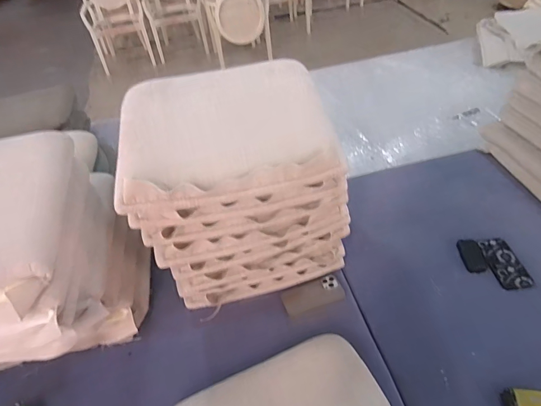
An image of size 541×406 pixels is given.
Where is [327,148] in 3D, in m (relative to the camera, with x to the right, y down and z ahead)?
(0.109, -0.103, 0.731)

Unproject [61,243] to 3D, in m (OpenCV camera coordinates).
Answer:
(-0.433, 0.084, 0.798)

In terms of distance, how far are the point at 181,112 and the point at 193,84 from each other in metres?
0.107

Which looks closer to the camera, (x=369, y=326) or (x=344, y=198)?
(x=344, y=198)

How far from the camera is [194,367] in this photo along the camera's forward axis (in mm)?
979

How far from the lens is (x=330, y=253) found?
1.047 m

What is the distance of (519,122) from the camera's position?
1.290 meters

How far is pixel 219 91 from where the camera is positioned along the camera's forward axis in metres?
0.909

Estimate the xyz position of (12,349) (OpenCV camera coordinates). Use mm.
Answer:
(-509, 288, 758)

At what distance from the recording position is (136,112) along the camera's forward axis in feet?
2.818

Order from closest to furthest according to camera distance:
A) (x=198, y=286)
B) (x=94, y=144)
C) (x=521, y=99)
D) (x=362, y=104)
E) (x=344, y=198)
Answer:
(x=344, y=198)
(x=198, y=286)
(x=521, y=99)
(x=94, y=144)
(x=362, y=104)

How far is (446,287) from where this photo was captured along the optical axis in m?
1.065

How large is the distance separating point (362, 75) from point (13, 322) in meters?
2.149

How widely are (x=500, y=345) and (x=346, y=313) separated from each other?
1.236ft

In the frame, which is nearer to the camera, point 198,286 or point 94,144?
point 198,286

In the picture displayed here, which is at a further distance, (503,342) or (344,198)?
(503,342)

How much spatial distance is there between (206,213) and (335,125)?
166.3cm

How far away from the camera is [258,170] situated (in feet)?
2.334

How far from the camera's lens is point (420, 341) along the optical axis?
958 mm

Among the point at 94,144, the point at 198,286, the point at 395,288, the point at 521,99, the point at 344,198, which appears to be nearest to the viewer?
the point at 344,198

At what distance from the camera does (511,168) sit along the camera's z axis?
1.344 m

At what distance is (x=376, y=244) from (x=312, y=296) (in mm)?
341

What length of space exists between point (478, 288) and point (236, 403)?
71.0 centimetres
